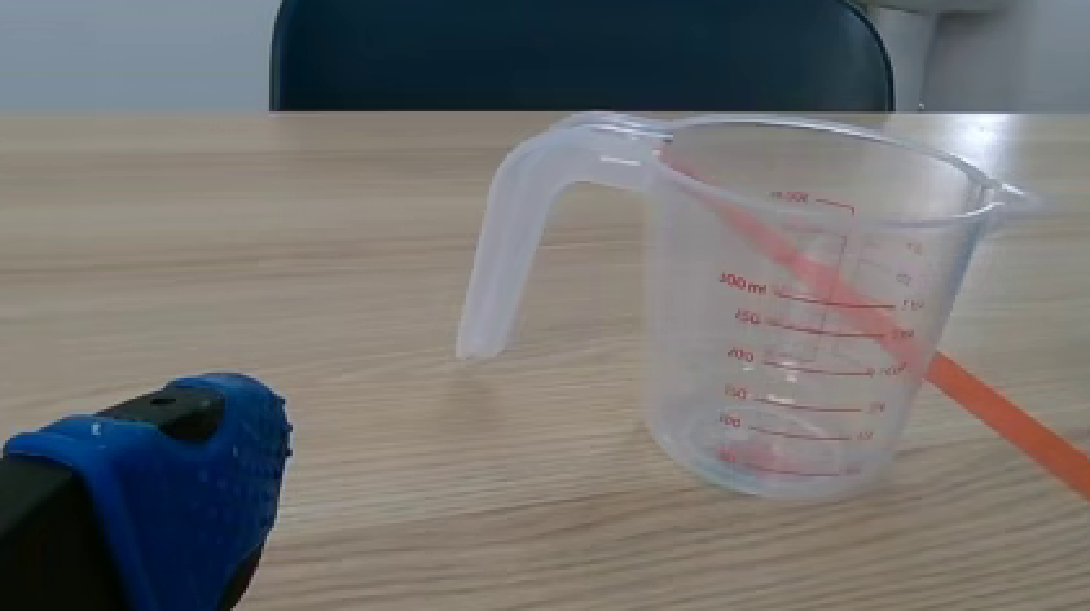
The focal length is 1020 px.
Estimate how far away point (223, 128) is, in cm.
54.8
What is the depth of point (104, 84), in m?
1.445
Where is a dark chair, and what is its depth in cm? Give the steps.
Position in the image: (578, 29)
Edge pixels: (275, 28), (873, 28)
Apparent size = 873 - 275 = 598 px
Physical size ≈ 42.6 cm
Depth = focal length * physical size / apparent size = 1020 * 42.6 / 598 = 72.7 cm
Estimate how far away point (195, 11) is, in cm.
145.8
